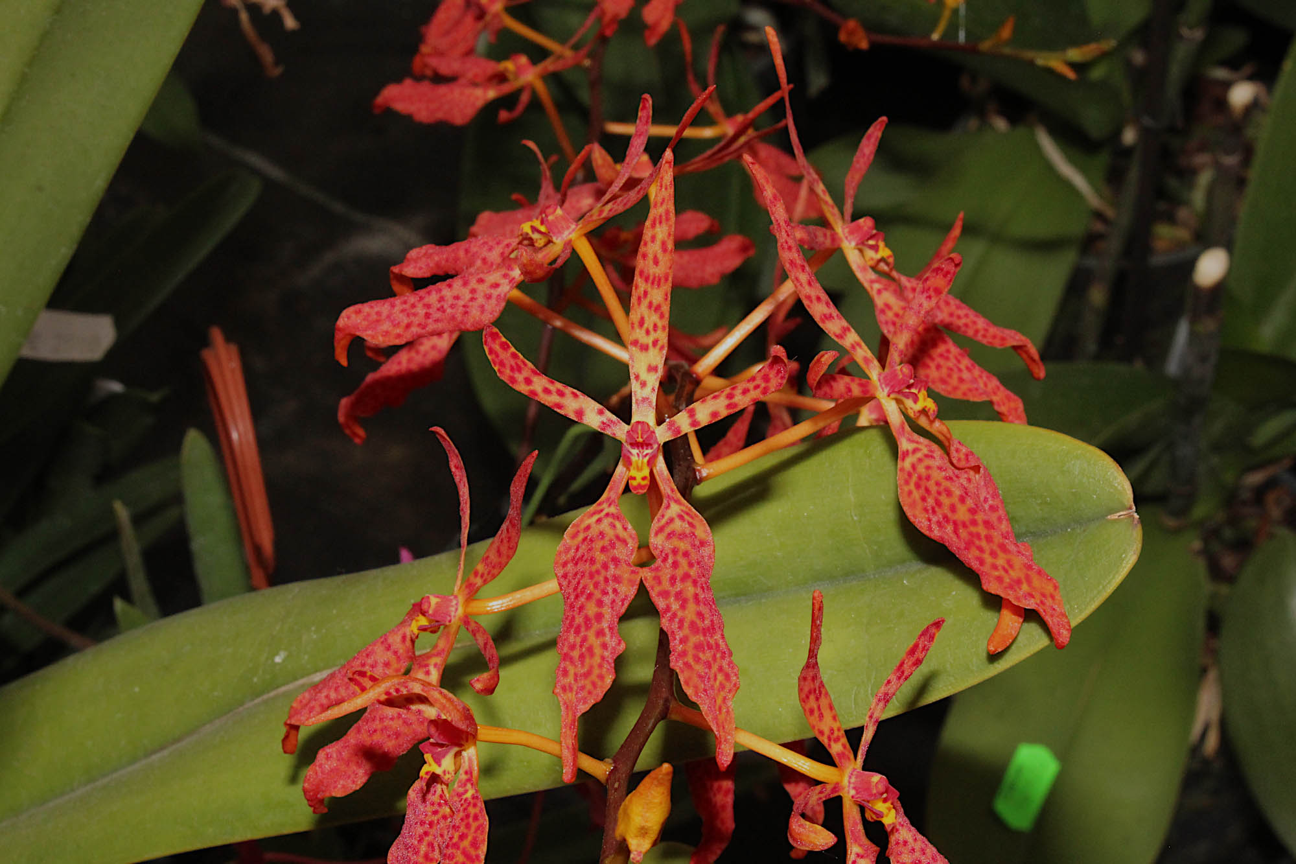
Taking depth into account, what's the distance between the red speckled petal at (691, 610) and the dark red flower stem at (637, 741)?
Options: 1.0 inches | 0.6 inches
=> 1.0 inches
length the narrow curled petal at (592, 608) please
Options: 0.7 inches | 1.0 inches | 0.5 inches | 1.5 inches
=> 1.5 inches
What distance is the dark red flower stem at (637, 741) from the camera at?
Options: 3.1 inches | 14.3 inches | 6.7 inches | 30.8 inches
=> 6.7 inches
